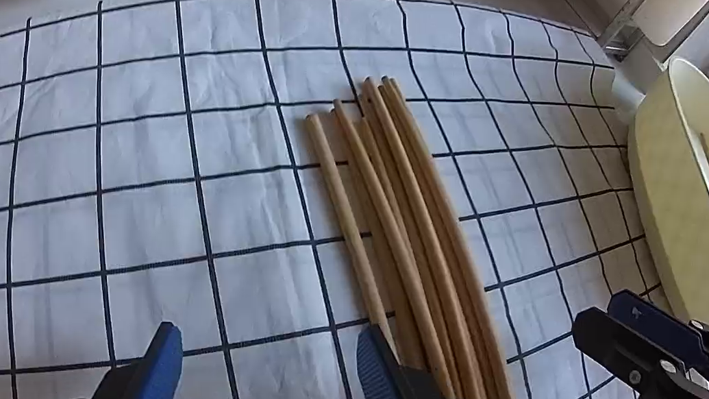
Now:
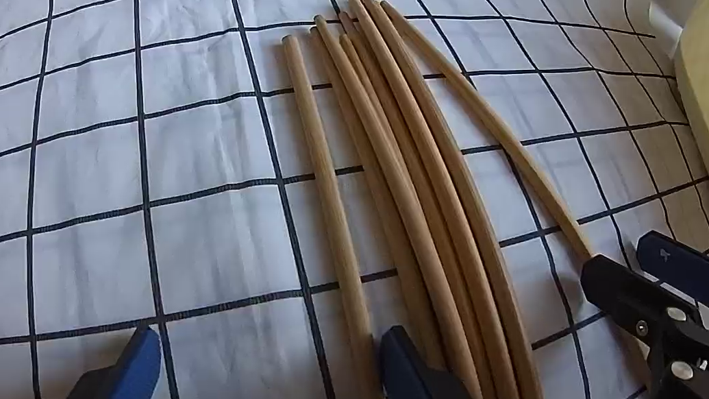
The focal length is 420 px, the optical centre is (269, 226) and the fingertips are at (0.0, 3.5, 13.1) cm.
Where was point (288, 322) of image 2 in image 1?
[323, 349]
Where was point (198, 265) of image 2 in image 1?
[255, 306]
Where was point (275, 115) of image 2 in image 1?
[306, 186]
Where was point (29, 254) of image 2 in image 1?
[104, 292]
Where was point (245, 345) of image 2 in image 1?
[291, 366]
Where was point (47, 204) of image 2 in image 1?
[118, 249]
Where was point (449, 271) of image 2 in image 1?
[433, 309]
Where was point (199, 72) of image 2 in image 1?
[244, 141]
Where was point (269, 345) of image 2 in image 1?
[309, 366]
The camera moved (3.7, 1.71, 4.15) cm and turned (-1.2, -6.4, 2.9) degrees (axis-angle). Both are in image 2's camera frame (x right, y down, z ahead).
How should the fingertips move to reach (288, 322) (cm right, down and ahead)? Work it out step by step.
Same point in image 1: (323, 349)
Lens distortion: small
With the camera's turn undone = (323, 349) rotated by (1.2, 6.4, -2.9) degrees = (377, 338)
Shift in x = 377 − 288 = 89 px
Pixels from centre = 377 − 269 = 108 px
Depth = (focal length × move right − pixels from centre × move ahead) / shift = (420 × 3.7 − 108 × 4.15) / 89 = (1554 − 448.2) / 89 = 1105.8 / 89 = 12.4 cm
Right of the camera = (x − centre x) × depth / focal length = (288 − 269) × 12.4 / 420 = 0.6 cm
Down from the camera = (y − centre y) × depth / focal length = (322 − 226) × 12.4 / 420 = 2.8 cm
Offset = (right, down, depth) − fingertips = (0.6, 2.8, 12.4) − (0.0, 3.5, 13.1) = (0.6, -0.7, -0.7) cm
Between the fingers? yes
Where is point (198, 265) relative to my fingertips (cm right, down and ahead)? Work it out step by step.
Same point in image 1: (255, 306)
Lens distortion: small
With the camera's turn undone = (255, 306) rotated by (1.2, 6.4, -2.9) degrees = (306, 297)
Shift in x = 306 − 198 = 108 px
Pixels from centre = 306 − 269 = 37 px
Depth = (focal length × move right − pixels from centre × move ahead) / shift = (420 × 3.7 − 37 × 4.15) / 108 = (1554 − 153.55) / 108 = 1400.45 / 108 = 13.0 cm
Right of the camera = (x − centre x) × depth / focal length = (198 − 269) × 13.0 / 420 = -2.2 cm
Down from the camera = (y − centre y) × depth / focal length = (265 − 226) × 13.0 / 420 = 1.2 cm
Offset = (right, down, depth) − fingertips = (-2.2, 1.2, 13.0) − (0.0, 3.5, 13.1) = (-2.2, -2.3, -0.1) cm
Between the fingers? no
